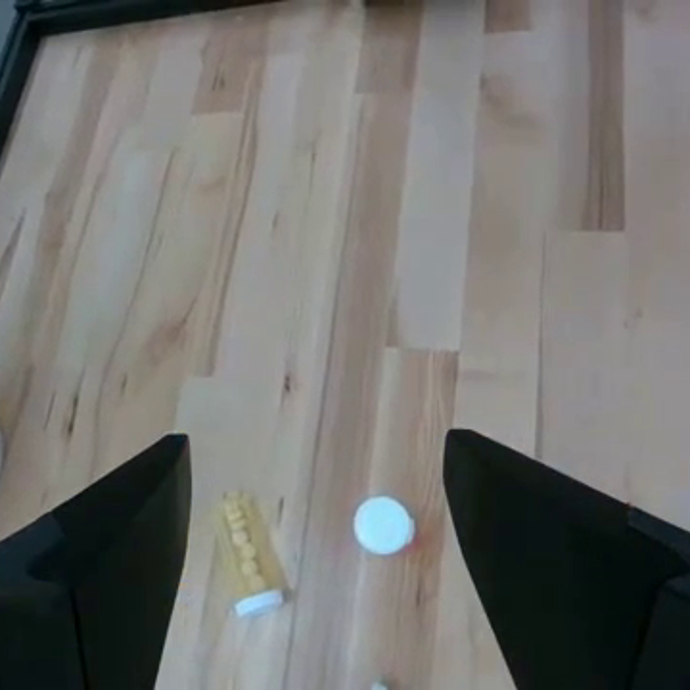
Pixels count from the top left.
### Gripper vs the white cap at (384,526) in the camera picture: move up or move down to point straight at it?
Down

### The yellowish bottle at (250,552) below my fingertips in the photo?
Yes

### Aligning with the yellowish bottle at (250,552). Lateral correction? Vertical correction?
Left 1.5 centimetres; down 18.2 centimetres

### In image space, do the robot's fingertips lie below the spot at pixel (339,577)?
No

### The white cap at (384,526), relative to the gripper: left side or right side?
Right

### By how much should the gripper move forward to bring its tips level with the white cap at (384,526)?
15.0 centimetres

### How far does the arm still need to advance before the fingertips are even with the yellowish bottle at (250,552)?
20.8 centimetres

